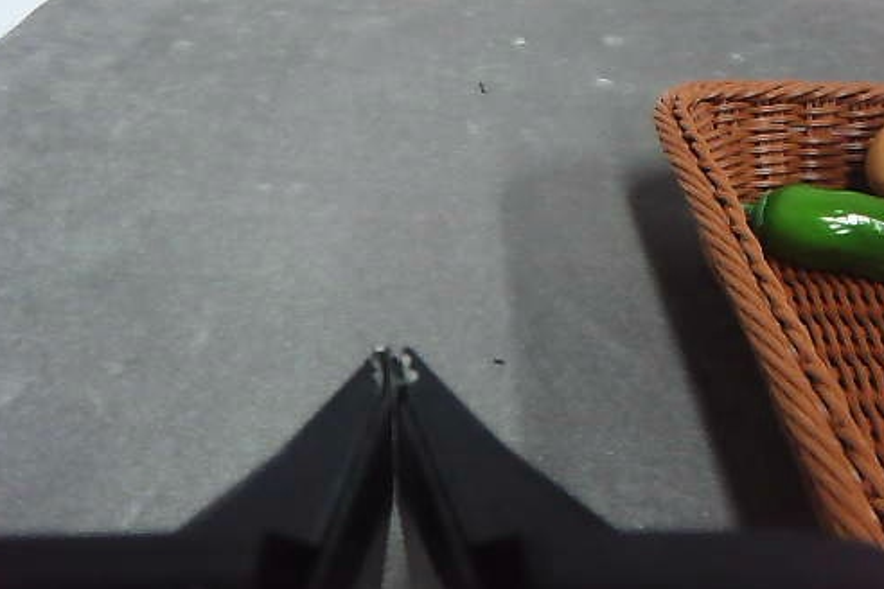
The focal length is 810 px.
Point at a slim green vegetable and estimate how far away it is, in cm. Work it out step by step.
Location: (818, 228)
Endpoints: (846, 271), (861, 194)
Size in the image = sqrt((861 - 846)^2 + (271 - 194)^2) = 78 px
Real size ≈ 3.1 cm
Distance = focal length * real size / size in the image = 810 * 3.1 / 78 = 32.2 cm
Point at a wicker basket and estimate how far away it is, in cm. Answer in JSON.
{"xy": [857, 352], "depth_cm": 28.8}
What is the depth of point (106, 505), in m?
0.252
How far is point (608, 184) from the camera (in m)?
0.411
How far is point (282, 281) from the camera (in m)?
0.346
